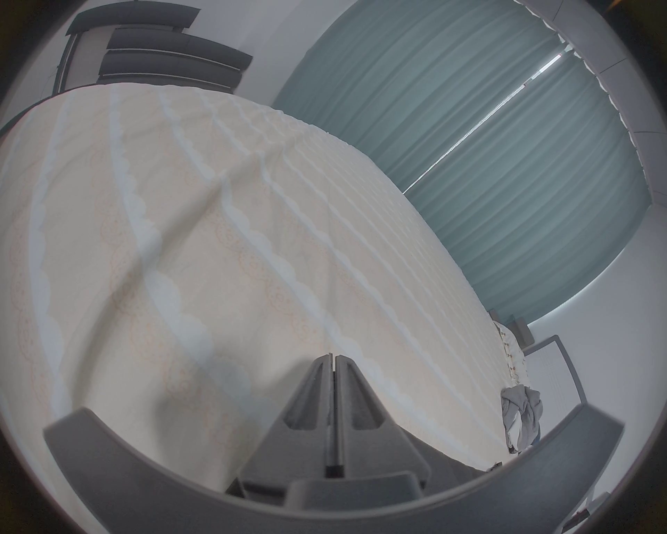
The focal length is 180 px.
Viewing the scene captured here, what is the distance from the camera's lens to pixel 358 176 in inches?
19.97

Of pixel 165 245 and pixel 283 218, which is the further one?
pixel 283 218

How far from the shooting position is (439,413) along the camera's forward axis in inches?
6.32

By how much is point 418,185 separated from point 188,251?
1.496 metres

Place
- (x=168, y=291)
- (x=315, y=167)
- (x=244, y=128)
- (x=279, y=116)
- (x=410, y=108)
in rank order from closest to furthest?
(x=168, y=291) → (x=244, y=128) → (x=315, y=167) → (x=279, y=116) → (x=410, y=108)

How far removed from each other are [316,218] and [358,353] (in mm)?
155

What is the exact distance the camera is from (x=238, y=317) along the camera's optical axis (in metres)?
0.099

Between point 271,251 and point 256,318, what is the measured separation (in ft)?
0.188

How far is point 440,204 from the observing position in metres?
1.208

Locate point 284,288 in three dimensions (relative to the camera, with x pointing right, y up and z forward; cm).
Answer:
(-3.5, -1.6, 13.2)

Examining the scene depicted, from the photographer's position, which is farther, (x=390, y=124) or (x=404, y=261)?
(x=390, y=124)

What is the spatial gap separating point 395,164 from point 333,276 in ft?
4.708

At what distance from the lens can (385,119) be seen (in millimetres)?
1139

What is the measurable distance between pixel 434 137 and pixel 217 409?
161.9cm

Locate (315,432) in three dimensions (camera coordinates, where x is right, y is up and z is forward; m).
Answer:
(-0.005, -0.053, 0.045)

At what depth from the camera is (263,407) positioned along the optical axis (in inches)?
3.11

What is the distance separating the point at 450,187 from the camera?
1124 millimetres

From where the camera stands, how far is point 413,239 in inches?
19.26

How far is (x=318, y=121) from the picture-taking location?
54.79 inches

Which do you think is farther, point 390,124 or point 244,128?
point 390,124

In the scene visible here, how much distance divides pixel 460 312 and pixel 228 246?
0.555m

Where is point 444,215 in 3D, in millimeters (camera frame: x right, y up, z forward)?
(861, 393, 1224)

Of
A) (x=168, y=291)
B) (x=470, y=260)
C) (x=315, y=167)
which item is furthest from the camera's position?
(x=470, y=260)
